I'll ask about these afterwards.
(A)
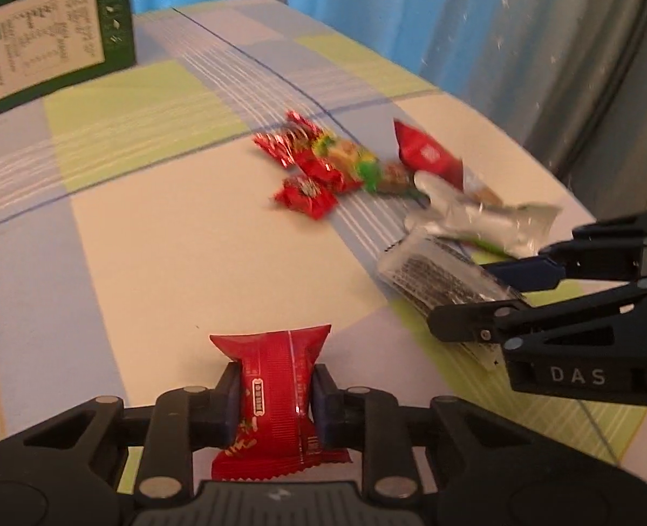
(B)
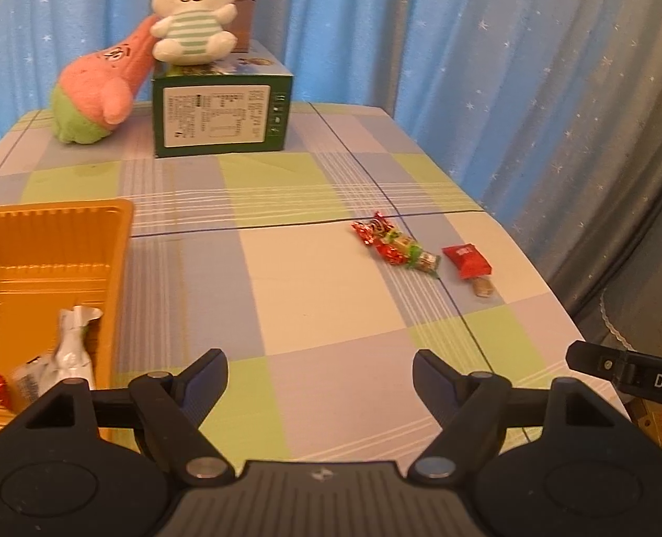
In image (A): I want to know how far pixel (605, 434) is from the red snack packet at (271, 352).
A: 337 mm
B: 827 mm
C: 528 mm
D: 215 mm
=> D: 215 mm
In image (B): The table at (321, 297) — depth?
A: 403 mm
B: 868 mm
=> A: 403 mm
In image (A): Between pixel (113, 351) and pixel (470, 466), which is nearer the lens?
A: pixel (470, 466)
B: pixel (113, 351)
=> A: pixel (470, 466)
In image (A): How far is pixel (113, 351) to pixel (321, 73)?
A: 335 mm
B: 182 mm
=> A: 335 mm
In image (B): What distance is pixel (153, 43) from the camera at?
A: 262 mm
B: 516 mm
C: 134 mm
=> B: 516 mm
